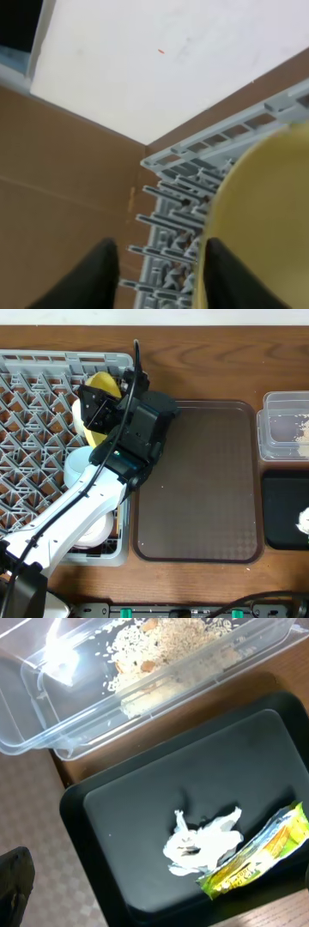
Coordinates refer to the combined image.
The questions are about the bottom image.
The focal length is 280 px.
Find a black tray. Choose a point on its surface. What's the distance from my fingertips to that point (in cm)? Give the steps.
Where the fingertips would meet: at (165, 873), depth: about 9.5 cm
Black tray: at (298, 747), depth: about 30.0 cm
Forward = object depth - fingertip depth = 30.0 - 9.5 = 20.5 cm
Right of the fingertips: about 14.3 cm
Down from the fingertips: about -6.1 cm
Distance = sqrt(forward^2 + right^2 + down^2) = sqrt(20.5^2 + 14.3^2 + (-6.1)^2) = 25.7 cm
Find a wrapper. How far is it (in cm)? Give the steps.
Pixel: (259, 854)
Edges: (207, 895), (305, 815)
Size in pixels = sqrt((305 - 207)^2 + (895 - 815)^2) = 127 px
Actual size: about 13.4 cm
Depth = focal length * actual size / size in pixels = 280 * 13.4 / 127 = 29.5 cm
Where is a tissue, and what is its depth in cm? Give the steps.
Pixel: (200, 843)
Edges: (165, 845), (243, 839)
Size in pixels = sqrt((243 - 165)^2 + (845 - 839)^2) = 78 px
Actual size: about 8.3 cm
Depth = focal length * actual size / size in pixels = 280 * 8.3 / 78 = 29.8 cm
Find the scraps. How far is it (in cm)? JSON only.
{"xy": [169, 643], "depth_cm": 31.8}
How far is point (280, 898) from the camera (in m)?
0.275
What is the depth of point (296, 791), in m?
0.301
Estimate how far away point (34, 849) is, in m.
0.339
